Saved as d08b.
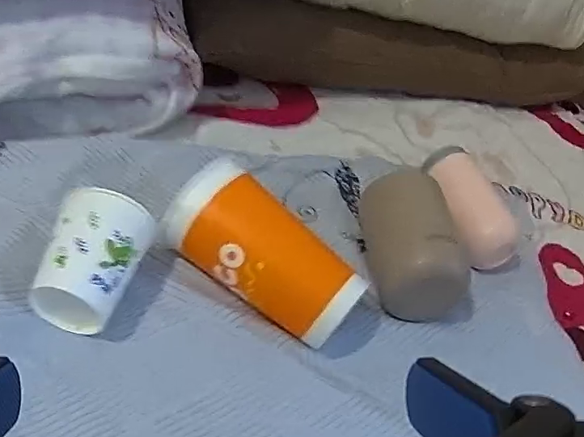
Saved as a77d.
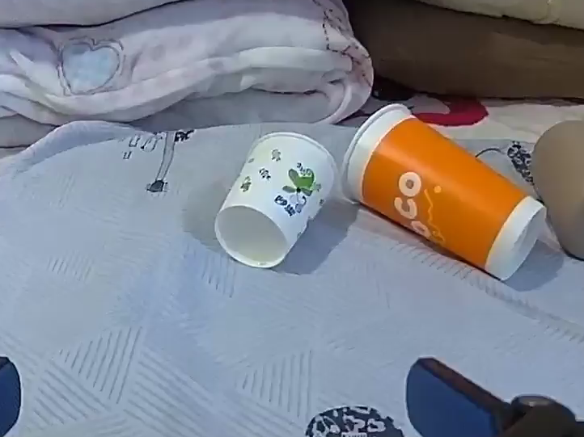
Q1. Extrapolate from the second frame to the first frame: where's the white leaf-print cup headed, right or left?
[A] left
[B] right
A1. [A] left

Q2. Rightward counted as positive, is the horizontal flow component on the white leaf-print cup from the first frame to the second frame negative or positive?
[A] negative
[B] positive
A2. [B] positive

